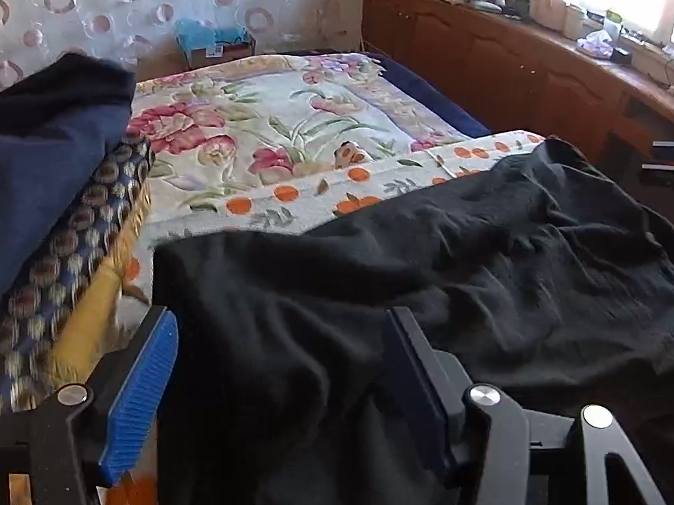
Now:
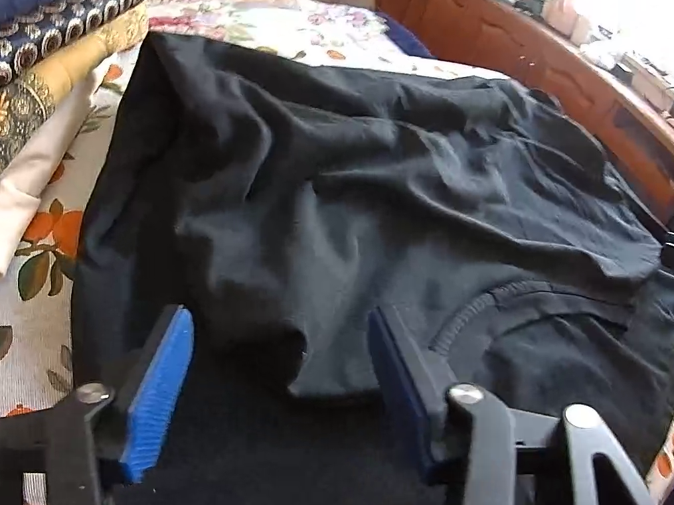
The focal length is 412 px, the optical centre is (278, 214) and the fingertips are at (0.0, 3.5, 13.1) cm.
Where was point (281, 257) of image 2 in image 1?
out of view
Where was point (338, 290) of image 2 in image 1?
out of view
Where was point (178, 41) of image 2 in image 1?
[197, 262]
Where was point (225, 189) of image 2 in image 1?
[294, 445]
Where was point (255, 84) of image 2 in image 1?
[294, 300]
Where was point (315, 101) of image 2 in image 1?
[359, 295]
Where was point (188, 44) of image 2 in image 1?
[209, 263]
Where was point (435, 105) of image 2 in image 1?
[478, 237]
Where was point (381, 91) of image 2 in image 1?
[424, 245]
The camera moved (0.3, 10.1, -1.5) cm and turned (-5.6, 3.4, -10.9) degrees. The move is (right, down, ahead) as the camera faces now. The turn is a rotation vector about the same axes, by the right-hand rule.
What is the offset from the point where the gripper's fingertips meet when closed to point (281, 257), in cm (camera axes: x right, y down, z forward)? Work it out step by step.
Same point in image 1: out of view, so can't triangulate
Depth ≈ 18.5 cm
Right of the camera = (x - centre x) × depth / focal length = (281 - 278) × 18.5 / 412 = 0.1 cm
Down from the camera = (y - centre y) × depth / focal length = (257 - 214) × 18.5 / 412 = 1.9 cm
Offset = (right, down, depth) - fingertips = (0.1, 1.9, 18.5) - (0.0, 3.5, 13.1) = (0.1, -1.6, 5.4) cm
Between the fingers? no
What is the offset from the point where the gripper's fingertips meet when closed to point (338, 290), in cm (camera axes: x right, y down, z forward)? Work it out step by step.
Same point in image 1: out of view, so can't triangulate
Depth ≈ 18.0 cm
Right of the camera = (x - centre x) × depth / focal length = (338 - 278) × 18.0 / 412 = 2.6 cm
Down from the camera = (y - centre y) × depth / focal length = (290 - 214) × 18.0 / 412 = 3.3 cm
Offset = (right, down, depth) - fingertips = (2.6, 3.3, 18.0) - (0.0, 3.5, 13.1) = (2.6, -0.2, 4.9) cm
Between the fingers? no
